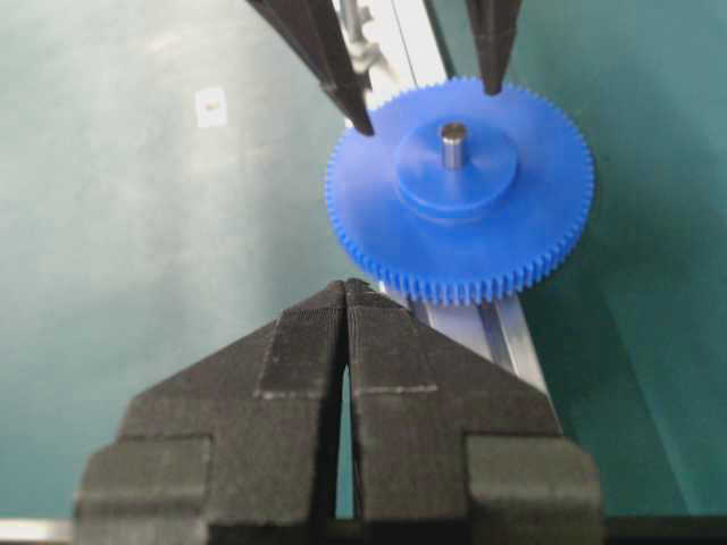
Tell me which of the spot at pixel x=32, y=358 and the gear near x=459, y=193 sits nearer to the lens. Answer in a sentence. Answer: The gear near x=459, y=193 is closer to the camera.
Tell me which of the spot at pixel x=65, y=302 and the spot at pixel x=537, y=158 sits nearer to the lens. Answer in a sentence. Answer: The spot at pixel x=537, y=158 is closer to the camera.
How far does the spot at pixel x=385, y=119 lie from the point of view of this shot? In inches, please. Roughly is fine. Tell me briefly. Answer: Depth: 14in.
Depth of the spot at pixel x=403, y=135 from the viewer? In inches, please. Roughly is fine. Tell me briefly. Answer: Somewhere near 14in.
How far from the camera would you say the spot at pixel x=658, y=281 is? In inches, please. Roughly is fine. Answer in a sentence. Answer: The camera is 13in from the spot at pixel x=658, y=281.
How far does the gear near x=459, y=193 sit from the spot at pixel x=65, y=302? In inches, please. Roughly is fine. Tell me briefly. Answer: ~9in
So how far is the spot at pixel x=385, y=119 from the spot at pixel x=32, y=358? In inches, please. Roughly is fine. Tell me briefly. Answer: About 8in, straight-line.
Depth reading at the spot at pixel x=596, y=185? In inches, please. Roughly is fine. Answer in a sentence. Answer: The depth is 15in.
